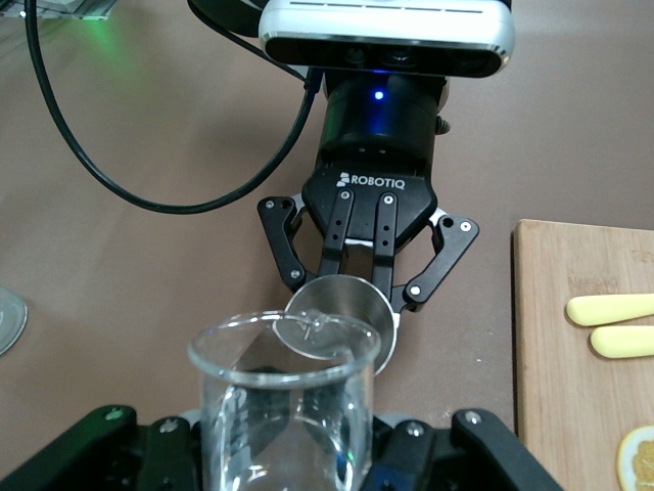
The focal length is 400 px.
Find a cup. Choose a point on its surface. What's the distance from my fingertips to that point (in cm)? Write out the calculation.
Where the fingertips would meet: at (303, 391), depth ≈ 16.4 cm
Cup: at (287, 419), depth ≈ 11.6 cm
Forward = object depth - fingertip depth = 11.6 - 16.4 = -4.8 cm
Right of the fingertips ≈ -0.2 cm
Down from the fingertips ≈ -0.9 cm
Straight-line distance = √(forward² + right² + down²) = √((-4.8)² + (-0.2)² + (-0.9)²) = 4.9 cm
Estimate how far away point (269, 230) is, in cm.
21.6
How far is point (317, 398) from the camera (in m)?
0.118
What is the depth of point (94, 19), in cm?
61.3
